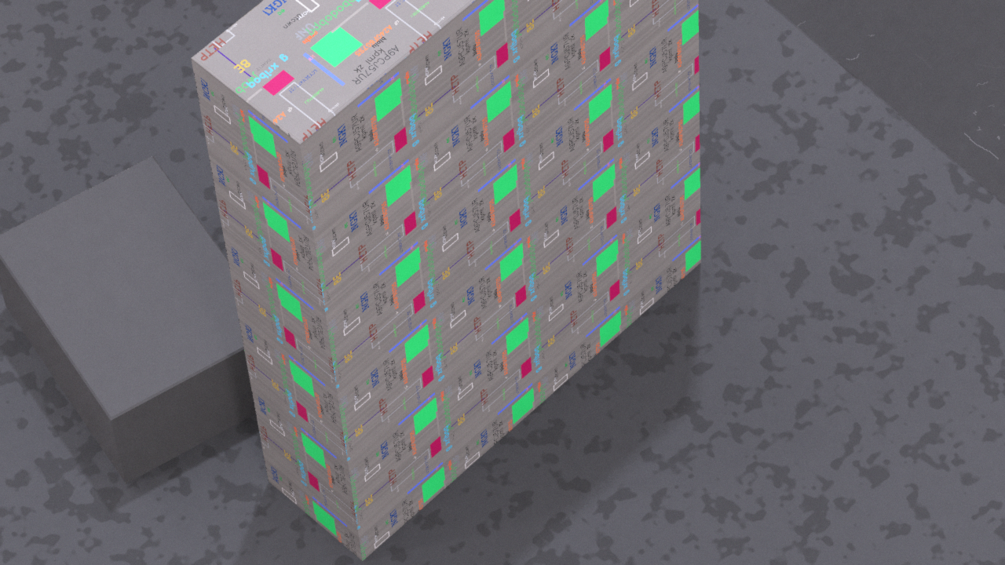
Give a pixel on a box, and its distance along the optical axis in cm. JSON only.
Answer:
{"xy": [440, 222], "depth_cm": 148.9}

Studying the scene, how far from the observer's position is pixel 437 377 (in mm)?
1565

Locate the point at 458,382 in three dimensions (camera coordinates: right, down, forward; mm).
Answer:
(-17, 40, 1582)

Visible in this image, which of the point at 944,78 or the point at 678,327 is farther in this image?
the point at 944,78

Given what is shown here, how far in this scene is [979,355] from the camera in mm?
1656

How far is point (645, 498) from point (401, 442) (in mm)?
113

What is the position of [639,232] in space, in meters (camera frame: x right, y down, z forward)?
(0.056, -0.020, 1.625)

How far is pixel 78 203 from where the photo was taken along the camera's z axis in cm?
166.0

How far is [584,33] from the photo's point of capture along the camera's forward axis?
1.486 metres

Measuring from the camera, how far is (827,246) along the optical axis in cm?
169.1

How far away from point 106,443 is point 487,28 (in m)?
0.303

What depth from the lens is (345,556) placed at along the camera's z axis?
63.59 inches

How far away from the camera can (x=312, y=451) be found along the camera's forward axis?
157.2cm

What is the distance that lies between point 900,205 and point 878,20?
0.888 metres

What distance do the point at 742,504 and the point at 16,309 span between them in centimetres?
31.7

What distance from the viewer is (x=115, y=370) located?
161.1 cm

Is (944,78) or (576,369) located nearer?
(576,369)
